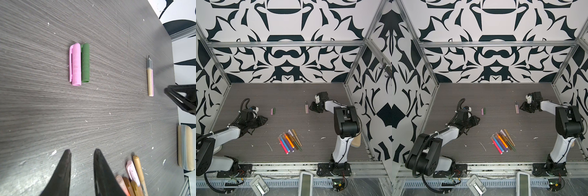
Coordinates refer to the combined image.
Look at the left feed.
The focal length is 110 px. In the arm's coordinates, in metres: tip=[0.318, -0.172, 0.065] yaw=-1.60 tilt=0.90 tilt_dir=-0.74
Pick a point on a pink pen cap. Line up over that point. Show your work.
Pink pen cap: pixel (75, 64)
Where the gripper would land: (52, 143)
Offset right in the picture: about 0.024 m
Offset up in the picture: about 0.099 m
Picture right, in the arm's axes = (cos(yaw), sin(yaw)) = (cos(-1.60), sin(-1.60)) = (-0.029, -1.000)
Picture up, in the arm's axes = (-sin(yaw), cos(yaw)) = (1.000, -0.029)
Move = offset right * picture right + offset up * picture up = 0.024 * (-0.029, -1.000) + 0.099 * (1.000, -0.029) = (0.098, -0.027) m
New position = tip + move = (0.318, -0.172) + (0.098, -0.027) = (0.416, -0.199) m
Distance to move = sqrt(0.098^2 + (-0.027)^2) = 0.102 m
Lined up to begin with (within 0.02 m)? 0.102 >= 0.02, so no
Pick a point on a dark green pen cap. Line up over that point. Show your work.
Dark green pen cap: pixel (85, 62)
Where the gripper would land: (52, 143)
Offset right in the picture: about 0.042 m
Offset up in the picture: about 0.106 m
Picture right, in the arm's axes = (cos(yaw), sin(yaw)) = (cos(-1.60), sin(-1.60)) = (-0.029, -1.000)
Picture up, in the arm's axes = (-sin(yaw), cos(yaw)) = (1.000, -0.029)
Move = offset right * picture right + offset up * picture up = 0.042 * (-0.029, -1.000) + 0.106 * (1.000, -0.029) = (0.105, -0.045) m
New position = tip + move = (0.318, -0.172) + (0.105, -0.045) = (0.423, -0.217) m
Distance to move = sqrt(0.105^2 + (-0.045)^2) = 0.114 m
Lined up to begin with (within 0.02 m)? 0.114 >= 0.02, so no
